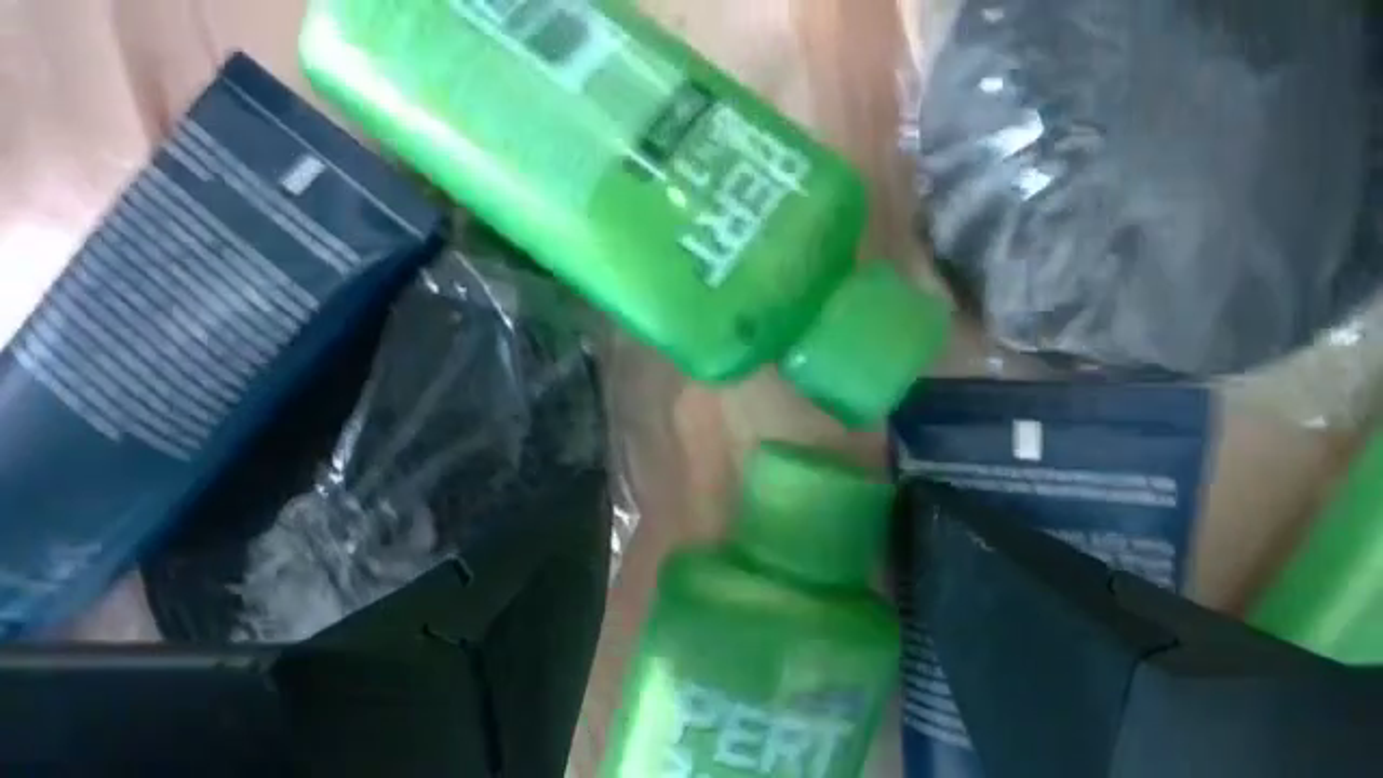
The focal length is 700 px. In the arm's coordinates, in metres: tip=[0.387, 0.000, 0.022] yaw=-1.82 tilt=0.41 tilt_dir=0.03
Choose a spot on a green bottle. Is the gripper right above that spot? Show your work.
Green bottle: pixel (755, 647)
Spot straight below the gripper: (760, 517)
Offset right in the picture: about -0.001 m
Offset up in the picture: about -0.015 m
Picture right, in the arm's axes = (cos(yaw), sin(yaw)) = (cos(-1.82), sin(-1.82)) = (-0.247, -0.969)
Picture up, in the arm's axes = (-sin(yaw), cos(yaw)) = (0.969, -0.247)
Move = offset right * picture right + offset up * picture up = -0.001 * (-0.247, -0.969) + (-0.015) * (0.969, -0.247) = (-0.014, 0.005) m
Target = tip + move = (0.387, 0.000) + (-0.014, 0.005) = (0.373, 0.005) m
Length of the move = sqrt((-0.014)^2 + 0.005^2) = 0.015 m
Lined up (within 0.02 m)? 0.015 < 0.02, so yes
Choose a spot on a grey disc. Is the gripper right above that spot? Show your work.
Grey disc: pixel (1144, 195)
Spot straight below the gripper: (760, 517)
Offset right in the picture: about 0.055 m
Offset up in the picture: about 0.047 m
Picture right, in the arm's axes = (cos(yaw), sin(yaw)) = (cos(-1.82), sin(-1.82)) = (-0.247, -0.969)
Picture up, in the arm's axes = (-sin(yaw), cos(yaw)) = (0.969, -0.247)
Move = offset right * picture right + offset up * picture up = 0.055 * (-0.247, -0.969) + 0.047 * (0.969, -0.247) = (0.032, -0.065) m
Target = tip + move = (0.387, 0.000) + (0.032, -0.065) = (0.419, -0.065) m
Length of the move = sqrt(0.032^2 + (-0.065)^2) = 0.072 m
Lined up (within 0.02 m)? 0.072 >= 0.02, so no
